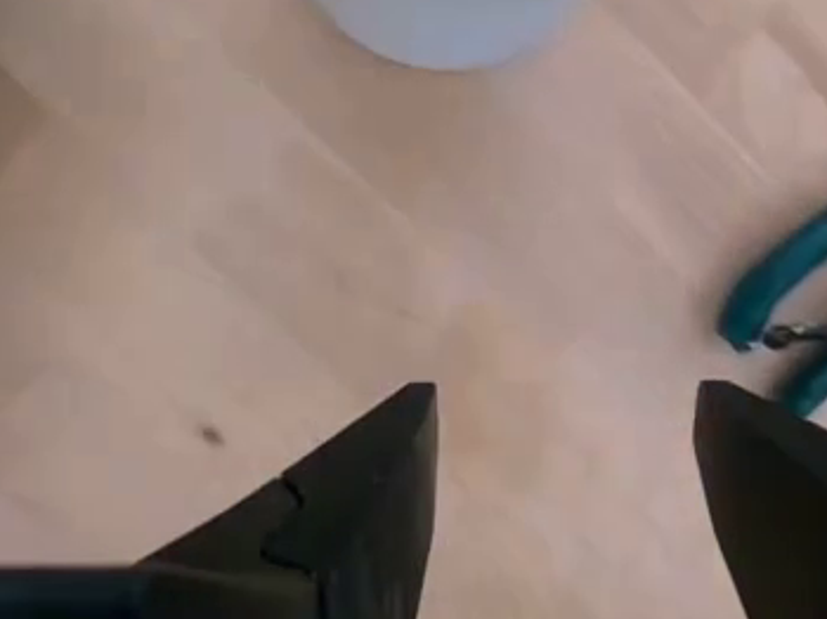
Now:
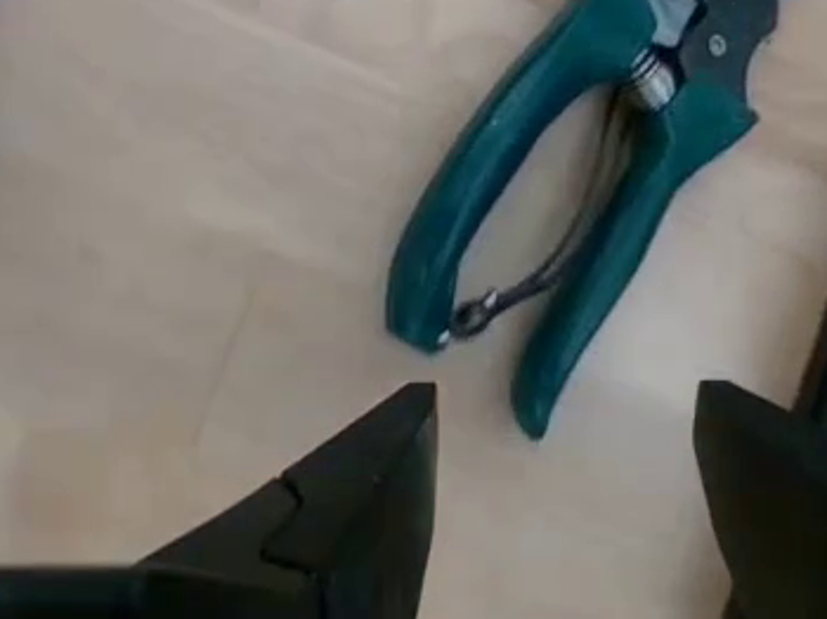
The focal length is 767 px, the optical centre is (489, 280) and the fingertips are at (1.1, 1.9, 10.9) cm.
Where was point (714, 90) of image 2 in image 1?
out of view
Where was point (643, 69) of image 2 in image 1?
out of view
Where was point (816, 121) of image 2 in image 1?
out of view
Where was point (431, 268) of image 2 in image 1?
[760, 298]
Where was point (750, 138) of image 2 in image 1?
out of view
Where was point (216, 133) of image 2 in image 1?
[645, 159]
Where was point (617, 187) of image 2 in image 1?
out of view
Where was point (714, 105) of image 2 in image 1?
out of view
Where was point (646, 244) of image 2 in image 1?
out of view
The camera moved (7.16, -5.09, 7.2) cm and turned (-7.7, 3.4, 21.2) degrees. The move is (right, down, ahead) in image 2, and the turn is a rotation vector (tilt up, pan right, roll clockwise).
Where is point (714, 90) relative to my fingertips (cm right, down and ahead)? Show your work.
Same point in image 1: out of view, so can't triangulate
Estimated depth ≈ 17.7 cm
Right of the camera = (x − centre x) × depth ÷ focal length = (714 − 489) × 17.7 ÷ 767 = 5.2 cm
Down from the camera = (y − centre y) × depth ÷ focal length = (90 − 280) × 17.7 ÷ 767 = -4.4 cm
From the fingertips = (right, down, depth) − fingertips = (5.2, -4.4, 17.7) − (1.1, 1.9, 10.9) = (4.1, -6.3, 6.8) cm
If I closed now, would that point be between the fingertips? no
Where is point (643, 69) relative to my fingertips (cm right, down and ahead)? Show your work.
Same point in image 1: out of view, so can't triangulate
Estimated depth ≈ 17.3 cm
Right of the camera = (x − centre x) × depth ÷ focal length = (643 − 489) × 17.3 ÷ 767 = 3.5 cm
Down from the camera = (y − centre y) × depth ÷ focal length = (69 − 280) × 17.3 ÷ 767 = -4.8 cm
From the fingertips = (right, down, depth) − fingertips = (3.5, -4.8, 17.3) − (1.1, 1.9, 10.9) = (2.4, -6.7, 6.4) cm
If I closed now, would that point be between the fingertips? no
